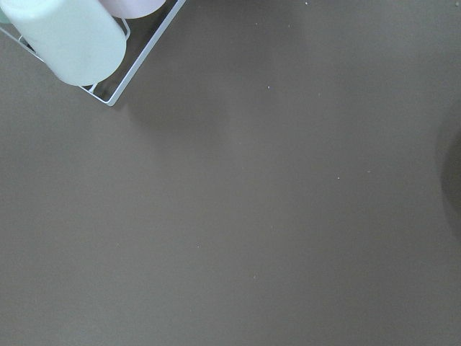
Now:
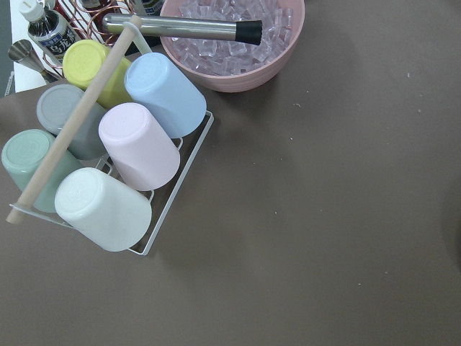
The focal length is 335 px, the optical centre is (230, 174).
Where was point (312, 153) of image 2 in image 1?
[325, 26]
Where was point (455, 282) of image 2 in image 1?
[433, 194]
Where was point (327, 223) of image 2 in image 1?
[322, 110]
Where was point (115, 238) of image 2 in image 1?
[76, 64]
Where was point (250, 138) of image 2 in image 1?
out of view
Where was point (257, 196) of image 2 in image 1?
[252, 63]
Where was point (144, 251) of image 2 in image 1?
[110, 101]
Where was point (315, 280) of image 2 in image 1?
[294, 165]
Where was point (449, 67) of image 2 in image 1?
out of view
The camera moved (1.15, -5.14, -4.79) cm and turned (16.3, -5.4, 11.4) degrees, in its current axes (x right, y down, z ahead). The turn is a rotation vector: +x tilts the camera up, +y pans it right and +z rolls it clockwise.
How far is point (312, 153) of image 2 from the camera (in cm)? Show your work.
Same point in image 1: (325, 26)
Lens distortion: small
With the camera's turn undone = (325, 26) rotated by (-16.3, 5.4, -11.4) degrees = (330, 109)
Parallax in y = 109 - 153 = -44 px
Pixels from centre = 109 - 174 = -65 px
Depth = (focal length * move down - pixels from centre * move ahead) / parallax = (335 * (-5.14) - (-65) * (-4.79)) / (-44) = (-1721.9 - 311.35) / (-44) = -2033.25 / (-44) = 46.2 cm
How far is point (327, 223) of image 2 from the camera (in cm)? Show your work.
Same point in image 1: (322, 110)
Lens distortion: small
With the camera's turn undone = (322, 110) rotated by (-16.3, 5.4, -11.4) degrees = (349, 185)
Parallax in y = 185 - 223 = -38 px
Pixels from centre = 185 - 174 = 11 px
Depth = (focal length * move down - pixels from centre * move ahead) / parallax = (335 * (-5.14) - 11 * (-4.79)) / (-38) = (-1721.9 - (-52.69)) / (-38) = -1669.21 / (-38) = 43.9 cm
